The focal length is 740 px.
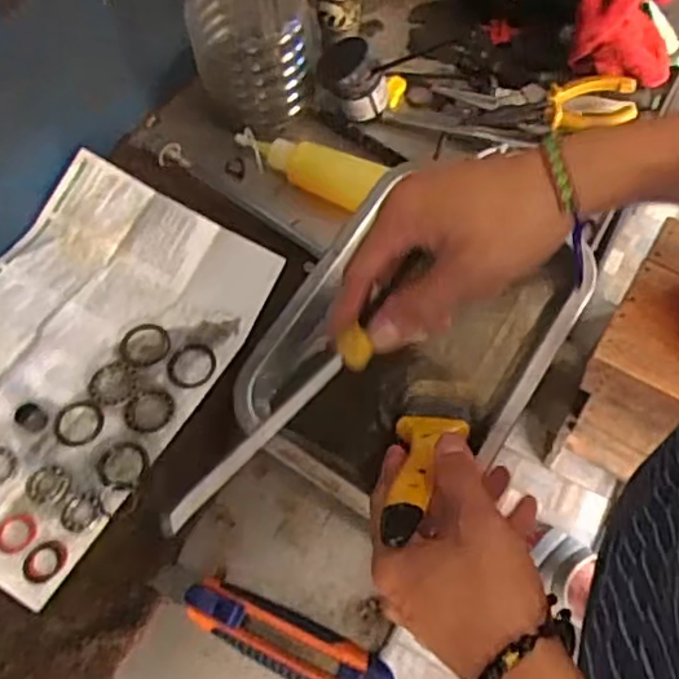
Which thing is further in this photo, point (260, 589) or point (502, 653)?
point (260, 589)

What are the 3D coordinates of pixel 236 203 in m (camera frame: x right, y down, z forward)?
(-0.089, -0.120, 0.656)

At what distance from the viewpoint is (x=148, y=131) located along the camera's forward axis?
0.705m

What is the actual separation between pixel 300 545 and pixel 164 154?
357mm

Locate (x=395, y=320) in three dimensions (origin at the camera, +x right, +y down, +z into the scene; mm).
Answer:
(29, -11, 387)

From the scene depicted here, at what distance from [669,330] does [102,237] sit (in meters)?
0.868

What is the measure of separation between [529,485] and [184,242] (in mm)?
1013

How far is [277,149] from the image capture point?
662mm

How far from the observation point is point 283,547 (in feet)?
1.788

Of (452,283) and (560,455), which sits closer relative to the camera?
(452,283)

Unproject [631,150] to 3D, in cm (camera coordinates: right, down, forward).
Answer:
(13.9, -9.0, 33.3)

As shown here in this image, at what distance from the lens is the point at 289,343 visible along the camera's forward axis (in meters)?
0.570

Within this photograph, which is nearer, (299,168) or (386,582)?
(386,582)

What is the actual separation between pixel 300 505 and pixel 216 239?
0.731 ft

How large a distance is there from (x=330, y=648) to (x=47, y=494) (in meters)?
0.228

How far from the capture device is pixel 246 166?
691 millimetres

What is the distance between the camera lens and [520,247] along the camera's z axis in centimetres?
35.6

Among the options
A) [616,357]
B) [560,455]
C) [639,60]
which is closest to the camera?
[639,60]

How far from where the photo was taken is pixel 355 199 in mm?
658

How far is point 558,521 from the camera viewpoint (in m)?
1.451

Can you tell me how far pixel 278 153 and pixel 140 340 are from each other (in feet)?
0.661

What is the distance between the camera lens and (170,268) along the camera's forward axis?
62.3 centimetres

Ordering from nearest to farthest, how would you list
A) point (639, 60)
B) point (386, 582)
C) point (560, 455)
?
point (386, 582), point (639, 60), point (560, 455)
